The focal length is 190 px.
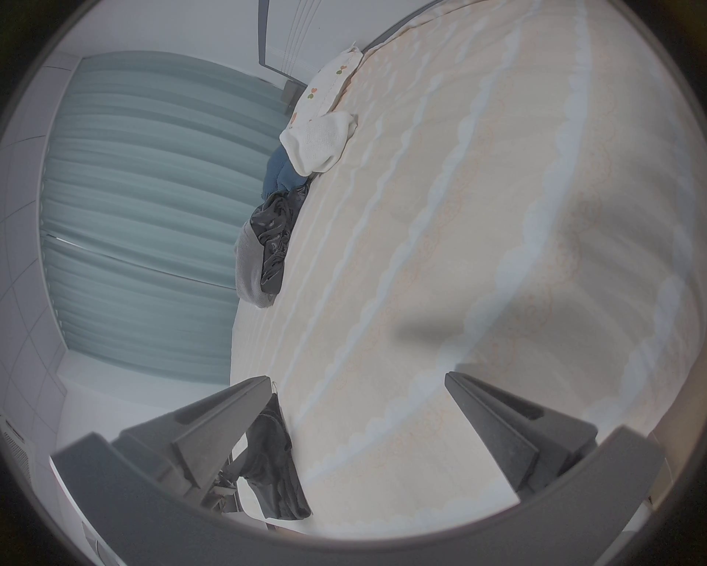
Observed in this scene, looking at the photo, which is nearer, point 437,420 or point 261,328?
point 437,420

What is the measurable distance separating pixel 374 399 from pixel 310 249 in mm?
247

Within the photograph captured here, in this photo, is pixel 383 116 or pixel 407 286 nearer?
pixel 407 286

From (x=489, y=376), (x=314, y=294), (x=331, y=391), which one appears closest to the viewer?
(x=489, y=376)

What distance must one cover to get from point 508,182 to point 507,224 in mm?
28

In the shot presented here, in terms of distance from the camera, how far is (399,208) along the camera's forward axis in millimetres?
159

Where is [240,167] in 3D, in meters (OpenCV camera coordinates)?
(-0.840, -0.863, 1.162)

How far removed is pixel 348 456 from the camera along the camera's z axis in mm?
136

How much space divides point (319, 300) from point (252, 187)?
1.480m

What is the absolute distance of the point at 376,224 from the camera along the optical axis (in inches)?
7.11

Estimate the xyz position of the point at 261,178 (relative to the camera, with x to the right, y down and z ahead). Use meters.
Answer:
(-0.702, -0.799, 1.261)

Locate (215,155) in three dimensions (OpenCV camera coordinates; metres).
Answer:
(-1.000, -0.926, 1.029)

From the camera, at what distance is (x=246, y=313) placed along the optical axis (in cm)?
85.4

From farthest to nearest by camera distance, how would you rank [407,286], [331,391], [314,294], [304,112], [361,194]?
[304,112] → [314,294] → [361,194] → [331,391] → [407,286]

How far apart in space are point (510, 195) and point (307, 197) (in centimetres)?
41.6

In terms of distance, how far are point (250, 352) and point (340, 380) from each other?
551 millimetres

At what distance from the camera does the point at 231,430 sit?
0.175ft

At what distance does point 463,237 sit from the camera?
10.6 centimetres

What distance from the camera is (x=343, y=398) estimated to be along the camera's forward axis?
16.3cm

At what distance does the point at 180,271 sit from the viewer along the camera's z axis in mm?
1313

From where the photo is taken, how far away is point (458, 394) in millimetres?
75

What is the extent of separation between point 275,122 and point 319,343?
162.4 centimetres

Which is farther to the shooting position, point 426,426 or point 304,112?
point 304,112
